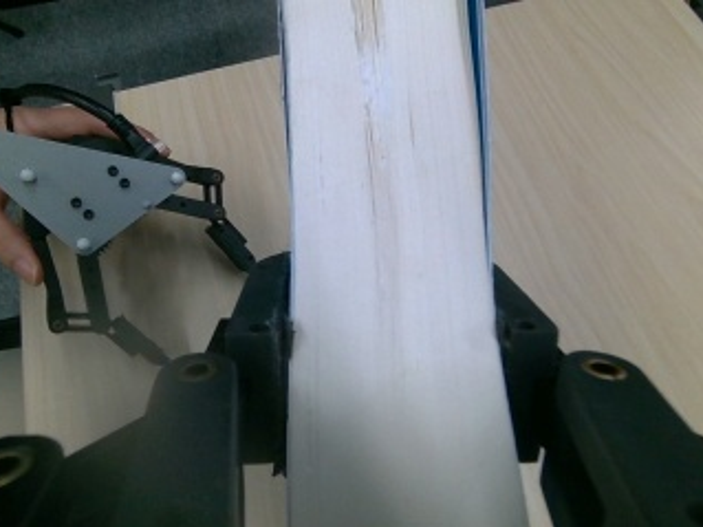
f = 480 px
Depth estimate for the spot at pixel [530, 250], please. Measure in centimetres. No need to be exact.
approx. 35 centimetres
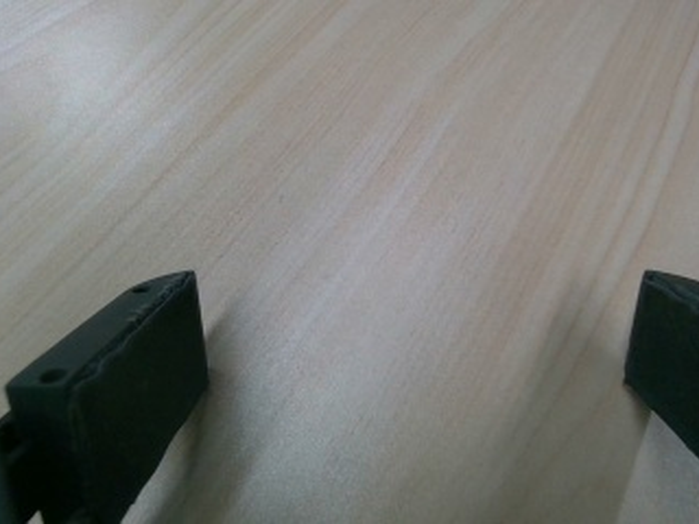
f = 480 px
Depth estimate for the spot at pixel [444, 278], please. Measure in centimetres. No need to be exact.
approx. 11 centimetres
